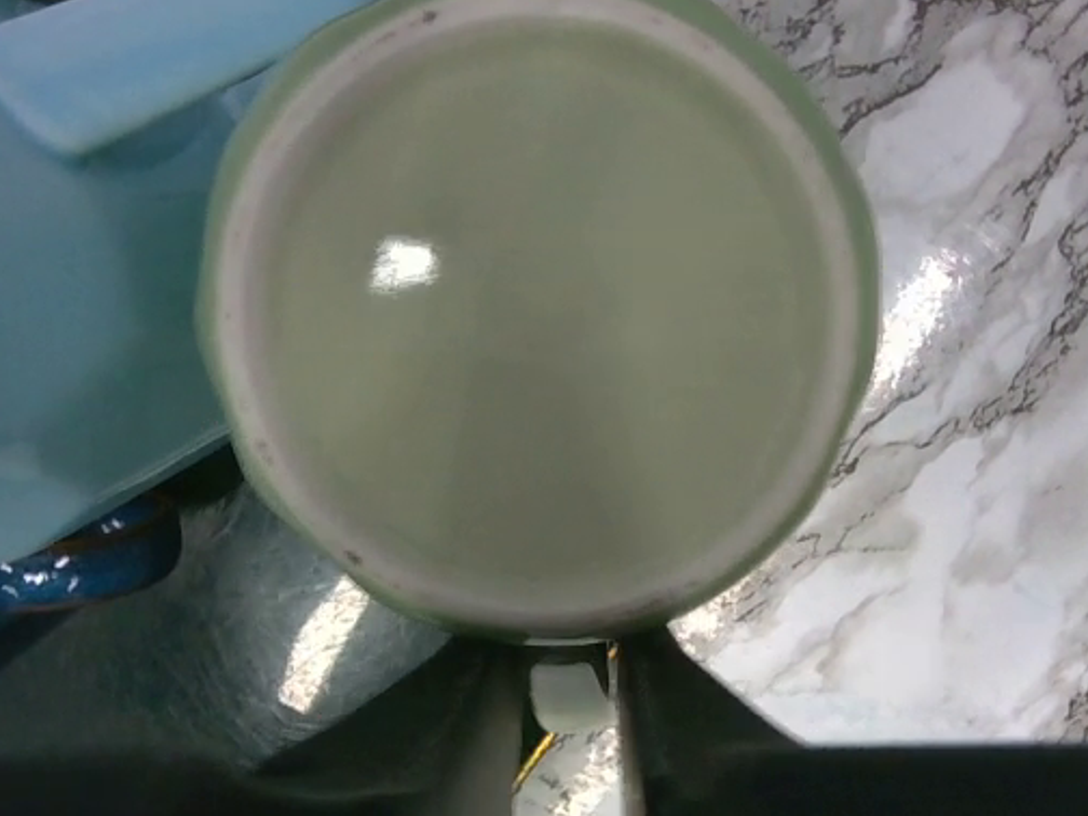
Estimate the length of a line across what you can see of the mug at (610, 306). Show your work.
Actual size ≈ 8.4 cm
Endpoints: (199, 306), (877, 306)
Size in pixels = 877 − 199 = 678 px
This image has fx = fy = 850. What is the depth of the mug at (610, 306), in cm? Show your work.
Distance = focal length × actual size ÷ size in pixels = 850 × 8.4 ÷ 678 = 10.5 cm
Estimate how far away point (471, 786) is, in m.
0.10
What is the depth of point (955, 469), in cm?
20.0
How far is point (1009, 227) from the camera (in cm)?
18.2
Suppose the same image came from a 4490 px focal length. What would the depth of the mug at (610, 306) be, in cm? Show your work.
Distance = focal length × actual size ÷ size in pixels = 4490 × 8.4 ÷ 678 = 55.6 cm
